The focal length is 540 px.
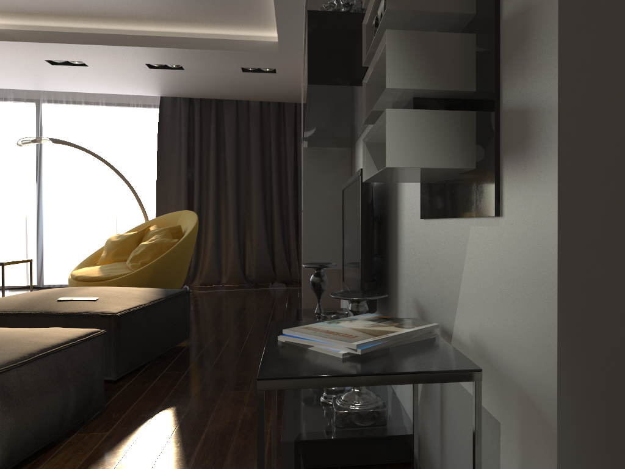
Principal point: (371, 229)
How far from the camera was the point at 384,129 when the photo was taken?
145cm

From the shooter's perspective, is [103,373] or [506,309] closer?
[506,309]

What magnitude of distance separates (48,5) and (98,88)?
83.1 inches

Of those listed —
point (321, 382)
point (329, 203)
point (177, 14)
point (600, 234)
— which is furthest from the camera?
point (177, 14)

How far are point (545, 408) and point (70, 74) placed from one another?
647 centimetres

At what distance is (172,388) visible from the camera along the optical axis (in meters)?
2.80

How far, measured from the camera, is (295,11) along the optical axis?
13.7 ft

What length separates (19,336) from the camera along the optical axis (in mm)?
2117

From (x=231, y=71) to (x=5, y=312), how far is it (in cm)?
366

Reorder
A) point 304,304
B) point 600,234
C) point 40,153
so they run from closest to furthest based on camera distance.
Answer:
1. point 600,234
2. point 304,304
3. point 40,153

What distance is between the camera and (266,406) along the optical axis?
2.52m

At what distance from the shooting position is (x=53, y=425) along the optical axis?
78.8 inches

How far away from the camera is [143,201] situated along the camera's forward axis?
7404 mm

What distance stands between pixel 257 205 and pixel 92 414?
5.16 m

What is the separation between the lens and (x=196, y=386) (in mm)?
2824

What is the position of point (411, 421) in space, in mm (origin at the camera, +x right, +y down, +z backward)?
(151, 729, -2034)

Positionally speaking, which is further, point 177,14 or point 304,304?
point 304,304

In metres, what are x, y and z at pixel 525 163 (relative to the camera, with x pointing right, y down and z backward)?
(0.29, -0.12, -1.01)

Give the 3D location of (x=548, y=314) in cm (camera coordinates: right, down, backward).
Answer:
(30, 15, -92)

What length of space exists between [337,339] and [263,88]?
19.0 feet

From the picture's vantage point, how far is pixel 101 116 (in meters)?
7.23

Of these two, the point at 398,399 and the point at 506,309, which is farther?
the point at 398,399

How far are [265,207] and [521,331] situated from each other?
6.72m
